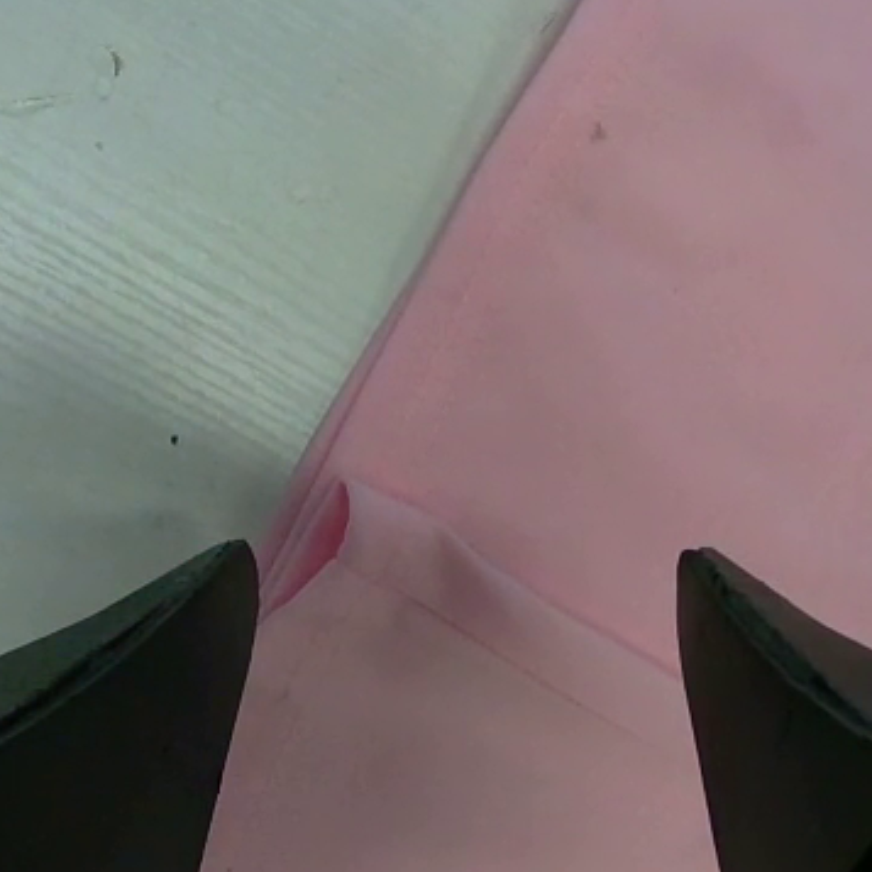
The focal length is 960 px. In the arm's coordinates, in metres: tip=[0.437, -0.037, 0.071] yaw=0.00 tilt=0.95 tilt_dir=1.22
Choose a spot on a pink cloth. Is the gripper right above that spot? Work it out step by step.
Pink cloth: at (861, 272)
Going straight down, the gripper lands at: (367, 532)
Offset right in the image ≈ 0.131 m
Offset up in the image ≈ 0.064 m
Image right, in the arm's axes = (cos(yaw), sin(yaw)) = (cos(0.00), sin(0.00)) = (1.000, 0.000)
Image up, in the arm's axes = (-sin(yaw), cos(yaw)) = (0.000, 1.000)
Move = offset right × image right + offset up × image up = 0.131 × (1.000, 0.000) + 0.064 × (0.000, 1.000) = (0.131, 0.064) m
Goal = tip + move = (0.437, -0.037) + (0.131, 0.064) = (0.568, 0.027) m
Length of the move = √(0.131² + 0.064²) = 0.146 m
Lined up (within 0.02 m)? 0.146 ≥ 0.02, so no
